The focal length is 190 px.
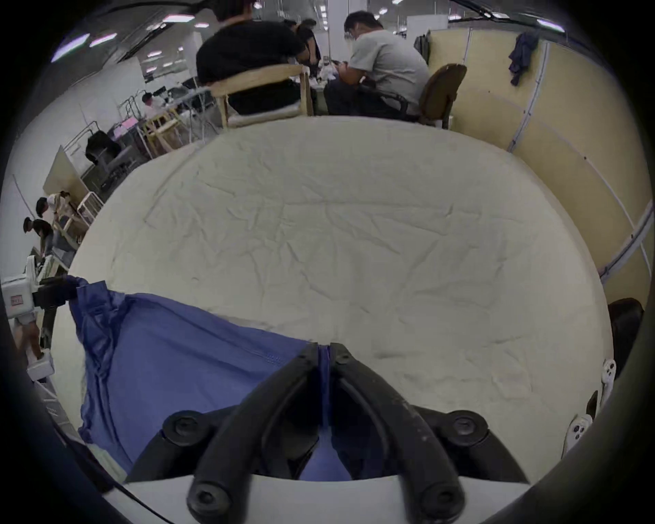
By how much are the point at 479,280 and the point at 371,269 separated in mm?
168

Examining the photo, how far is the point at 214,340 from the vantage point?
0.667ft

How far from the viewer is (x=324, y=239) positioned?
0.916 ft

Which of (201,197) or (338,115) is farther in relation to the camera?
(338,115)

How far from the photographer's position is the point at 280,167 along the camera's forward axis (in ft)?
1.287

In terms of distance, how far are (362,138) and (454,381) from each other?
56.7 cm

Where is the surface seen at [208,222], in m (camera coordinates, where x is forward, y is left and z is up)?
(0.316, 0.223, 0.074)

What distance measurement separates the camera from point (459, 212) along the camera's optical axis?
300 mm

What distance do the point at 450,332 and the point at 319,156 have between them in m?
0.425

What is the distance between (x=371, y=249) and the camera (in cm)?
26.5

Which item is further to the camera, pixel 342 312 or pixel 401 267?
pixel 401 267

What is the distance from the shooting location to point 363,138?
0.464 m

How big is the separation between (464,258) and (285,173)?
372 millimetres

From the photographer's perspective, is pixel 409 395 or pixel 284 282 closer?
pixel 409 395

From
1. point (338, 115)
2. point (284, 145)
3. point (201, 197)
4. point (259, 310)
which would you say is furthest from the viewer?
point (338, 115)

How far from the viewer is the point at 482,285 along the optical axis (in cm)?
22.4

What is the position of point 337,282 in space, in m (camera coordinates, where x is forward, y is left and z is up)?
(0.242, -0.012, -0.026)

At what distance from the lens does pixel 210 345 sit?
200mm

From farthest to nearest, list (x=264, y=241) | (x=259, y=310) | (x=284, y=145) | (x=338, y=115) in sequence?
(x=338, y=115) → (x=284, y=145) → (x=264, y=241) → (x=259, y=310)

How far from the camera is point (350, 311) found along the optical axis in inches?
8.75

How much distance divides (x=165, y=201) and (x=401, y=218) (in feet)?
1.843

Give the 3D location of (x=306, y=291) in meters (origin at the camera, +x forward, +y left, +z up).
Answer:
(0.238, 0.026, -0.037)

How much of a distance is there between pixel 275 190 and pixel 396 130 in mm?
460
